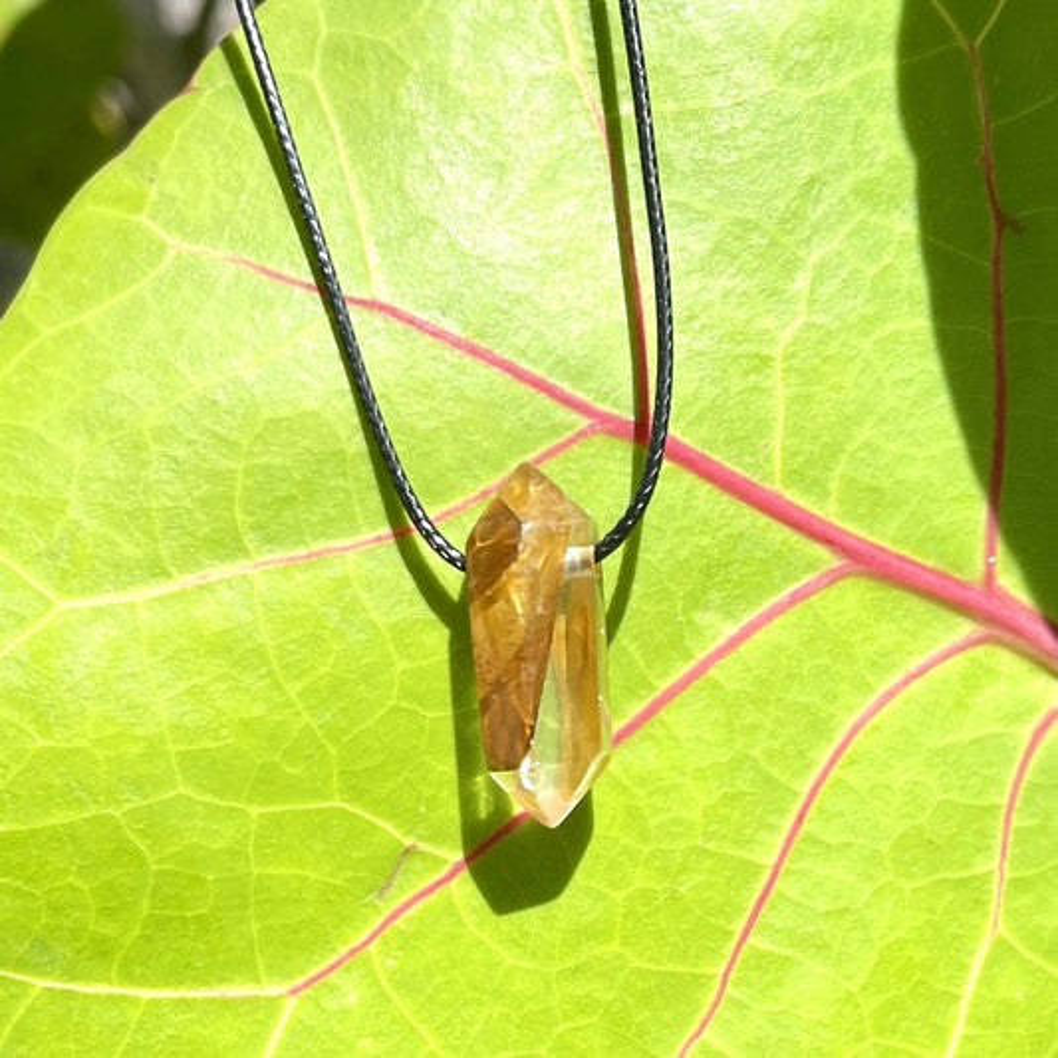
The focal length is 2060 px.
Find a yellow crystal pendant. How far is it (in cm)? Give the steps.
Location: (538, 646)
Edges: (527, 463), (550, 824)
Size in pixels = sqrt((550 - 527)^2 + (824 - 463)^2) = 362 px
True size ≈ 3.5 cm
Distance from the camera = focal length * true size / size in pixels = 2060 * 3.5 / 362 = 19.9 cm
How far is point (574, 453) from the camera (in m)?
0.207
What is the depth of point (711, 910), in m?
0.208
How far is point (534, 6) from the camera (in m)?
0.204
